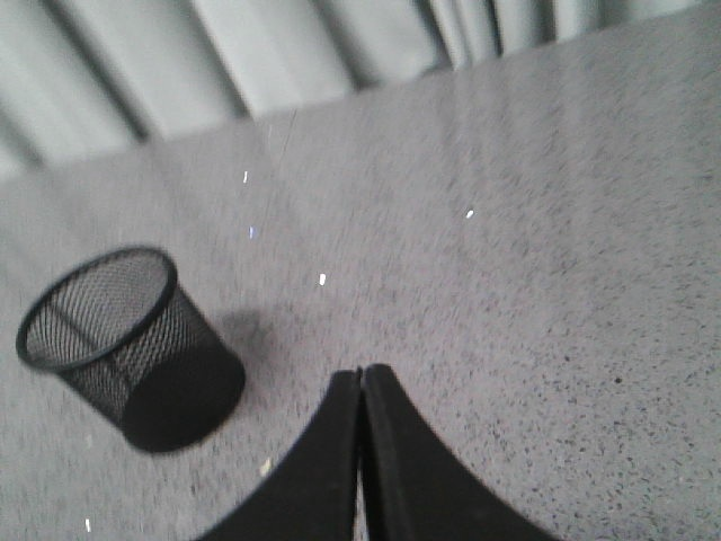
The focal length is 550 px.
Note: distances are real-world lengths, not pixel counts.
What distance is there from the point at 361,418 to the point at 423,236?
0.32 metres

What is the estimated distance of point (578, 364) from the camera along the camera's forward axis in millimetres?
298

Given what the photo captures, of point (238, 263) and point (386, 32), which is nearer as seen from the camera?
point (238, 263)

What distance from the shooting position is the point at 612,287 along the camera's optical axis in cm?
32.8

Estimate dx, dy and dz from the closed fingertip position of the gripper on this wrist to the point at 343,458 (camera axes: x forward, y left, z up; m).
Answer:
(-0.039, 0.004, 0.004)

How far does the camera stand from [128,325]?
358 millimetres

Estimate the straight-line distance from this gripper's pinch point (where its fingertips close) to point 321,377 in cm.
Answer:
22.8

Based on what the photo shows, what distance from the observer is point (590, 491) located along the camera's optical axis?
25.0 centimetres

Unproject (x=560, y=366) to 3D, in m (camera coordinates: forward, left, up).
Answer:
(0.300, -0.106, -0.058)

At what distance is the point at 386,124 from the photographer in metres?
0.55

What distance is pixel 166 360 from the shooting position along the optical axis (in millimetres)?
291

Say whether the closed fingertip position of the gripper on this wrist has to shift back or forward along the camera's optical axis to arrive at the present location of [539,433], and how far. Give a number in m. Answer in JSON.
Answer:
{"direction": "forward", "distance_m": 0.159}

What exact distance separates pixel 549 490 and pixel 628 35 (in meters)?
0.46

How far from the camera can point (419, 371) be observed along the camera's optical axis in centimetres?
32.3

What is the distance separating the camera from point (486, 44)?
1.967 feet

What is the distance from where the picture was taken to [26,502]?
0.33 meters

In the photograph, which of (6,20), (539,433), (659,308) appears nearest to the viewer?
(539,433)

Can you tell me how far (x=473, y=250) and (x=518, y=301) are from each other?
0.188 ft

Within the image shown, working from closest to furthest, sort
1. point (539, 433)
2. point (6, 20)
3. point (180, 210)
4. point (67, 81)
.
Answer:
point (539, 433)
point (180, 210)
point (6, 20)
point (67, 81)

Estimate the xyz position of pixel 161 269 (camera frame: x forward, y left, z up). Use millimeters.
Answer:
(322, 118, -7)

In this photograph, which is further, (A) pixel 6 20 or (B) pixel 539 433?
(A) pixel 6 20

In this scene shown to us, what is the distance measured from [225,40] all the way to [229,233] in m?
0.25

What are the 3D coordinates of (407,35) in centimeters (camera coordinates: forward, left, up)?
(61.7, -4.7, 24.8)

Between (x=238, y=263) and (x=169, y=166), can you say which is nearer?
(x=238, y=263)

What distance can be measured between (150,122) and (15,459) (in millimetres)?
444

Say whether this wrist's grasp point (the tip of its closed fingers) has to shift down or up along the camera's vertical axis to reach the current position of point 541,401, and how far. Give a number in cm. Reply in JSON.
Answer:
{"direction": "down", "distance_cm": 4.2}

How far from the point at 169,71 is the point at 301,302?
1.243 ft
